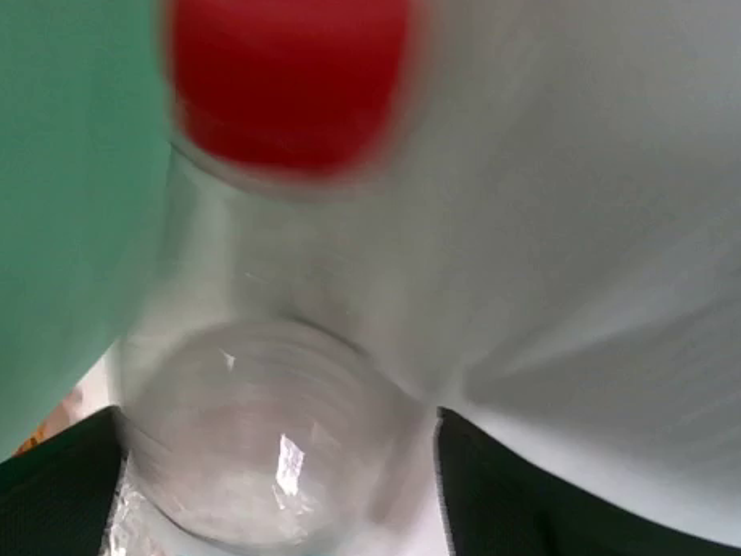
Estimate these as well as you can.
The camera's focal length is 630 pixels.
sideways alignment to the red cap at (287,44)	right by 0.3 cm
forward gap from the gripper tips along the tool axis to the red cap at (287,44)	2.3 cm
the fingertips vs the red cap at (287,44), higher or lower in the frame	lower
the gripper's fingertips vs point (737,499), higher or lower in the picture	higher
